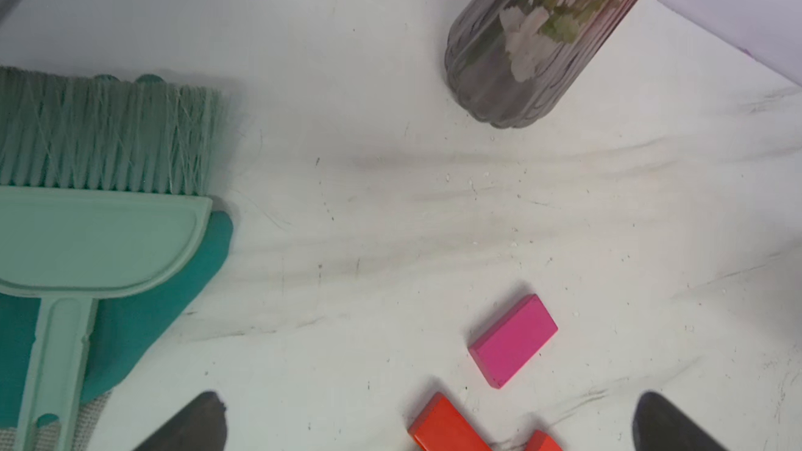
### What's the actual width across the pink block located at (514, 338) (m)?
~0.032 metres.

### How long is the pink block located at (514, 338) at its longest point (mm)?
~62 millimetres.

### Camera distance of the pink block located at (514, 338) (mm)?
~281 millimetres.

